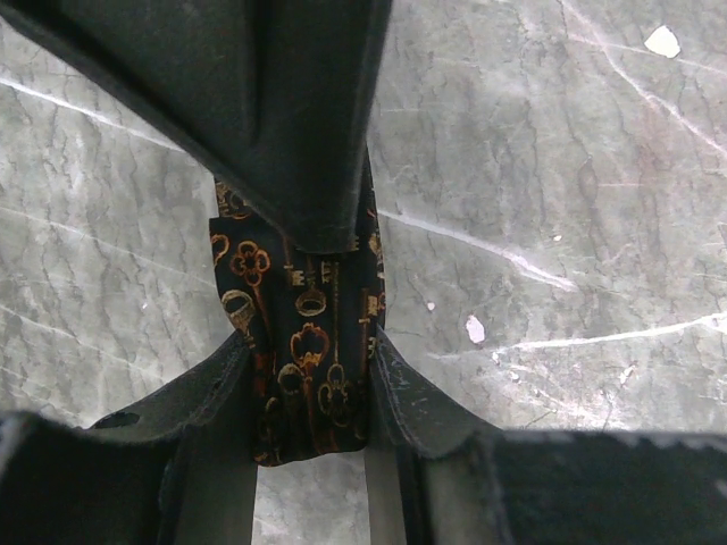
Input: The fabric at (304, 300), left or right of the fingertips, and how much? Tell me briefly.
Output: Should be 0.002 meters to the left.
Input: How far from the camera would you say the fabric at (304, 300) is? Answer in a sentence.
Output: It's roughly 0.123 meters from the lens.
